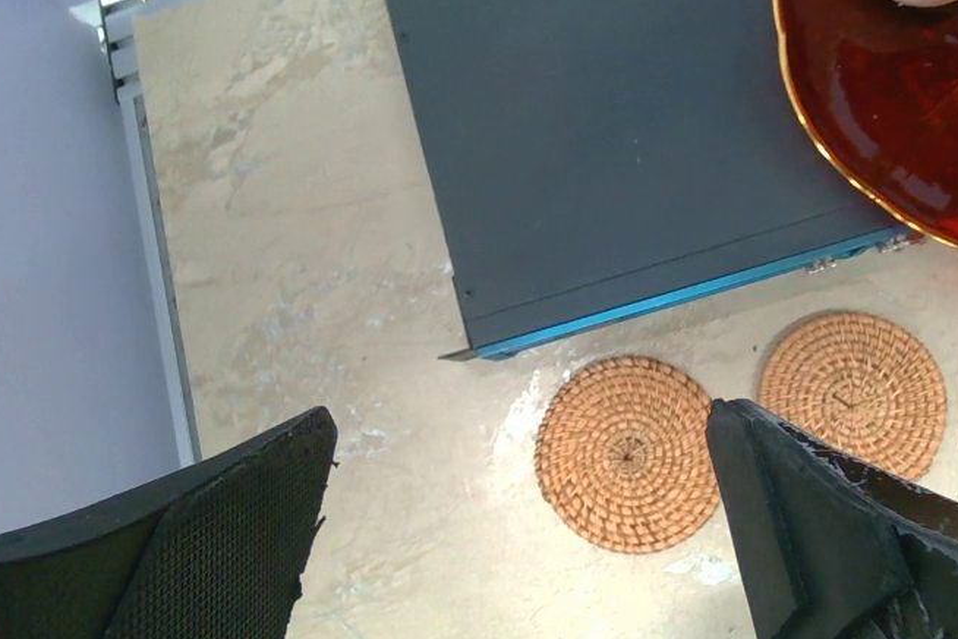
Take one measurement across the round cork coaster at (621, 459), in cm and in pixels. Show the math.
True size ≈ 10.7 cm
Edges: (616, 357), (633, 553)
Apparent size = √((633 − 616)² + (553 − 357)²) = 197 px
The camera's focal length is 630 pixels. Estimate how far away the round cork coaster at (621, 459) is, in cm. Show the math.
Depth = focal length × true size / apparent size = 630 × 10.7 / 197 = 34.2 cm
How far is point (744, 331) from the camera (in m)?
0.353
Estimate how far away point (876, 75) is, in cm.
30.2
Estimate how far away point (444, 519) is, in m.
0.364
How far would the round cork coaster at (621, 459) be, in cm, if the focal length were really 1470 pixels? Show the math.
Depth = focal length × true size / apparent size = 1470 × 10.7 / 197 = 79.8 cm
